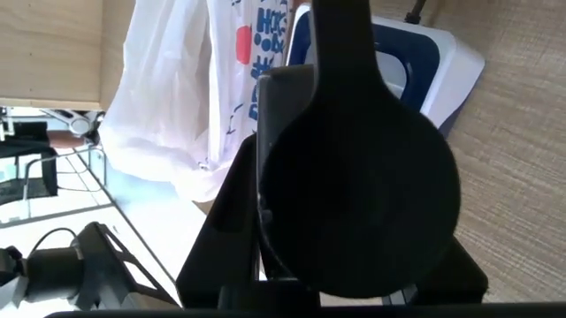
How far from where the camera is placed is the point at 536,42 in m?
0.16

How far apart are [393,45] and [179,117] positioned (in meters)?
0.26

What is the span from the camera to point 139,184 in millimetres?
2248

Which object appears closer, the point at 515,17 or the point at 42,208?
the point at 515,17

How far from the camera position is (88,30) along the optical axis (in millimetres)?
552

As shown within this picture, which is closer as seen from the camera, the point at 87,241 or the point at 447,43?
the point at 447,43

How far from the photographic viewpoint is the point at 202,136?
0.35 metres

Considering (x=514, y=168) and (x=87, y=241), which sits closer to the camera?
(x=514, y=168)

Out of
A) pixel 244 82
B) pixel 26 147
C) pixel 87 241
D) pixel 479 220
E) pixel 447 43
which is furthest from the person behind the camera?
pixel 26 147

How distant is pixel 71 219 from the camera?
91.97 inches

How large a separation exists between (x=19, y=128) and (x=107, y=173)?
725mm

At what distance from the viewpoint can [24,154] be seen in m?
2.17

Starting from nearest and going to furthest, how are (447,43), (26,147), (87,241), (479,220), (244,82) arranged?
(447,43)
(479,220)
(244,82)
(87,241)
(26,147)

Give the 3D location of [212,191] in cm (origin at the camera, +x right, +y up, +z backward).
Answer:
(-7.3, -3.6, -30.5)

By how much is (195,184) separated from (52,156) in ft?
8.74

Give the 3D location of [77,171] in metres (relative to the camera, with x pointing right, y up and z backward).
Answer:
(-1.918, -0.134, -2.690)

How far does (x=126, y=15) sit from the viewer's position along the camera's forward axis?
0.49 metres

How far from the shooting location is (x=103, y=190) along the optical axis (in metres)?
2.62

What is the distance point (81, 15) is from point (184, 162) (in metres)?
0.48

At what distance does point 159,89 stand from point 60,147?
2.69 m

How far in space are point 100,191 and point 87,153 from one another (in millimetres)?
460

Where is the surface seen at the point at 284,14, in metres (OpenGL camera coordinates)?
(0.001, 0.116, -0.235)

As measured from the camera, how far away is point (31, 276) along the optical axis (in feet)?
1.41
